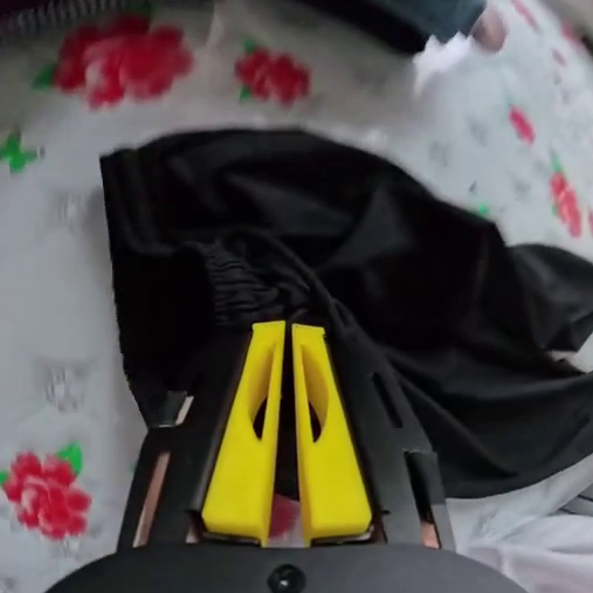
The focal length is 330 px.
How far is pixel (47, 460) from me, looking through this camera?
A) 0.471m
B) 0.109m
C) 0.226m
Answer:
C)
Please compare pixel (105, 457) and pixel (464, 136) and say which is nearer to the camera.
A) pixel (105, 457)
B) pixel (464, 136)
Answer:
A)
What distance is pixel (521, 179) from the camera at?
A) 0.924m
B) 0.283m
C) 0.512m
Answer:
C)
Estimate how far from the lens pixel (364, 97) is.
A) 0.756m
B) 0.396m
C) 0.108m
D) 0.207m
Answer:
B)
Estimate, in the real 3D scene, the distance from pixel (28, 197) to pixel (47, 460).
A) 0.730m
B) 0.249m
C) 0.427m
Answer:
B)
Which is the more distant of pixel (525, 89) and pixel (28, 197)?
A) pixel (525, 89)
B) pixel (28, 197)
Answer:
A)
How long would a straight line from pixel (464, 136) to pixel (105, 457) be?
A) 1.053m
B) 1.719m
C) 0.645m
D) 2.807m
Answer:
C)
